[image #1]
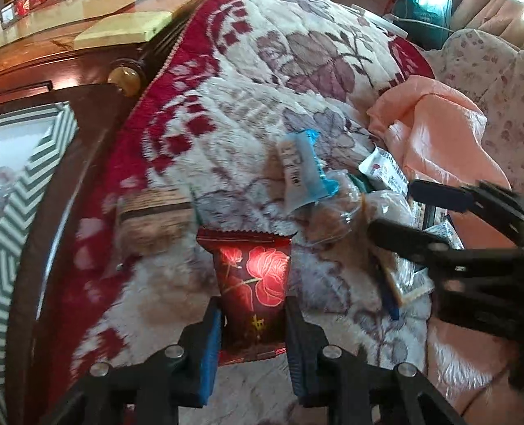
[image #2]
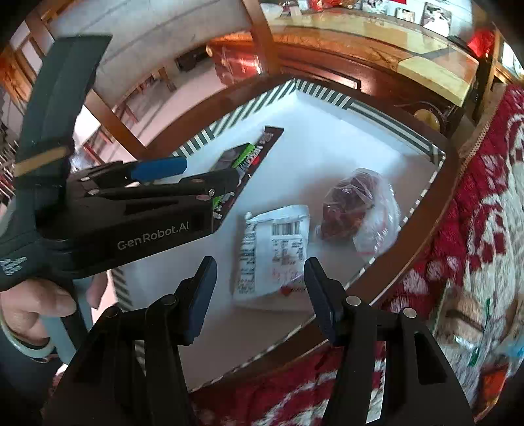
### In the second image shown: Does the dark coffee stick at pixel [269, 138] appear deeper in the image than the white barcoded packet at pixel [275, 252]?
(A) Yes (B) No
(A) Yes

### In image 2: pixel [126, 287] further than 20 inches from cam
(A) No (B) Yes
(A) No

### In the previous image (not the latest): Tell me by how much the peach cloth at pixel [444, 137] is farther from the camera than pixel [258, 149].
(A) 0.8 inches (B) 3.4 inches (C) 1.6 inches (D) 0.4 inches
(C) 1.6 inches

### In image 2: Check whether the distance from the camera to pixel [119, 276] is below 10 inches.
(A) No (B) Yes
(B) Yes

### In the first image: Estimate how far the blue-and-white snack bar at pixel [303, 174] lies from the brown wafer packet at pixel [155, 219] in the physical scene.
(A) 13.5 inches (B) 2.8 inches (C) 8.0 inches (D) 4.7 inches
(D) 4.7 inches

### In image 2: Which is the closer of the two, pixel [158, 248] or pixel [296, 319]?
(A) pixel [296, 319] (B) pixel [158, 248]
(B) pixel [158, 248]

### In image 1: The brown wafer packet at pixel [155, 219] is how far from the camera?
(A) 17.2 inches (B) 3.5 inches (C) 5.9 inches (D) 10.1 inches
(C) 5.9 inches

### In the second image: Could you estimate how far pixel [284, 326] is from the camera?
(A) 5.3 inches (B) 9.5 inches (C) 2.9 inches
(A) 5.3 inches

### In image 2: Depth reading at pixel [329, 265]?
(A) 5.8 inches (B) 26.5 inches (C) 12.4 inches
(A) 5.8 inches

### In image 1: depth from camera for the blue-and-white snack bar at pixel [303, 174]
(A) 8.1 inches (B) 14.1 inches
(A) 8.1 inches

